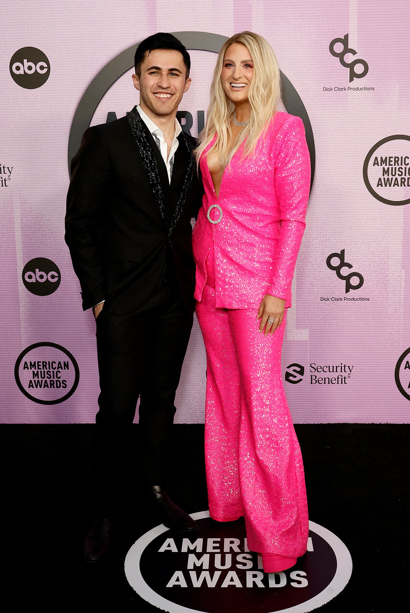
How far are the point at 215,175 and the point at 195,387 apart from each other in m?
1.61

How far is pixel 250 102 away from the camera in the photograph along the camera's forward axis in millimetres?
1886

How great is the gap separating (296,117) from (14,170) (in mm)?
1890

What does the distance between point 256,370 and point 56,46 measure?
2230mm

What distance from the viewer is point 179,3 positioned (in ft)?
9.66

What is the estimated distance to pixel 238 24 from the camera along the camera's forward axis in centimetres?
296

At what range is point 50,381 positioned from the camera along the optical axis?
10.8 feet

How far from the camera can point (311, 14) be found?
9.61 feet

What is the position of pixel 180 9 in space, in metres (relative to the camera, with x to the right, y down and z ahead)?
(-0.13, -1.60, 2.95)

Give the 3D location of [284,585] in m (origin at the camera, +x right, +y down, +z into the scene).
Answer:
(0.27, 0.94, 1.83)

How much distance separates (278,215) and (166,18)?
1.68 meters

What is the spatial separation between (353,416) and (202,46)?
7.41ft

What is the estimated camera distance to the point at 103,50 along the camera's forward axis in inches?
118

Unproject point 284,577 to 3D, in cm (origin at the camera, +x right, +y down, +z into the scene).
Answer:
(27, 93, 188)

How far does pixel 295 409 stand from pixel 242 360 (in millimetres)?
1419

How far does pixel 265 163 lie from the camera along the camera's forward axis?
1.85 meters

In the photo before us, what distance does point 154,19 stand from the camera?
117 inches

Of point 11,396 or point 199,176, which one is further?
point 11,396

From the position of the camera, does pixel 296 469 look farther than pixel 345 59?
No

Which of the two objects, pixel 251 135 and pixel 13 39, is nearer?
pixel 251 135

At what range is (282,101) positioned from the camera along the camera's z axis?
2.88m
